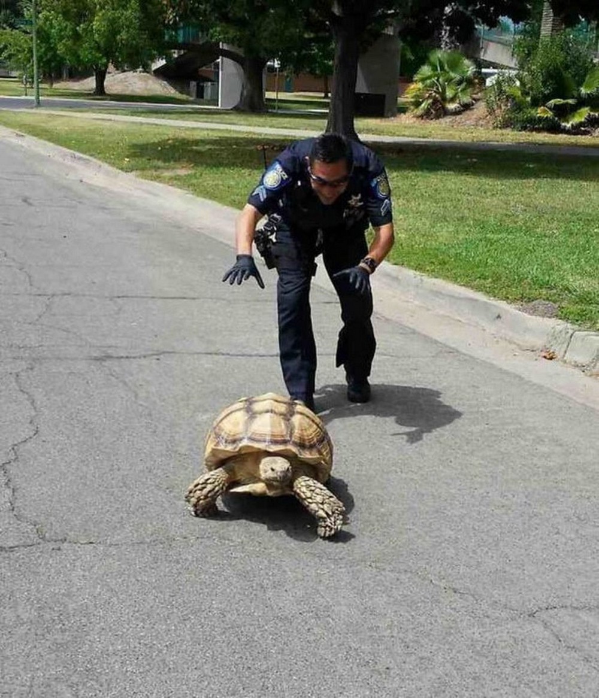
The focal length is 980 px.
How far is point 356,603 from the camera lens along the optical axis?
348 centimetres

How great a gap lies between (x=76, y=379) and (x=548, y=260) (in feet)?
16.5

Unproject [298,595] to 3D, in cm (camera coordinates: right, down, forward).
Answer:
(0, 88, 352)

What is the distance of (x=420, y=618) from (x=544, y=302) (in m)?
4.71

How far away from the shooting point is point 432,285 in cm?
840

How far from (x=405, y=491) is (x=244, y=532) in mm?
855

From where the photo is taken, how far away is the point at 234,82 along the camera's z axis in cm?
5050

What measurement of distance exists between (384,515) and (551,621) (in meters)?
0.98

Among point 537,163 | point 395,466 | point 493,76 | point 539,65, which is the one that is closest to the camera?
point 395,466

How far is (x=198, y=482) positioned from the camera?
13.4 feet

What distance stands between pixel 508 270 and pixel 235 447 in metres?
5.21

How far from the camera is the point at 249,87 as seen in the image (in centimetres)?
4516

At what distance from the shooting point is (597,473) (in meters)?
4.82

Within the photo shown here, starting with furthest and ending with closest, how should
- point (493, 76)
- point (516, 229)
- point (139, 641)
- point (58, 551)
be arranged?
point (493, 76), point (516, 229), point (58, 551), point (139, 641)

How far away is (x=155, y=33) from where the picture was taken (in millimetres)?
29422

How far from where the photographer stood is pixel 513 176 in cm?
1678

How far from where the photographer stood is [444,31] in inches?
957

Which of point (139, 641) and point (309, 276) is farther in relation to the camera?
point (309, 276)

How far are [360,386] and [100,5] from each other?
1245 inches

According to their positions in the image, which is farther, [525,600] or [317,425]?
[317,425]

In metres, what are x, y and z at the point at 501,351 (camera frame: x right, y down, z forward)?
(1.46, 0.02, 7.13)

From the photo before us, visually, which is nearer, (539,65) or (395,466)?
(395,466)

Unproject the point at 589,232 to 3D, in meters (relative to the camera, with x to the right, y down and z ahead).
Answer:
(3.25, -1.31, 11.04)
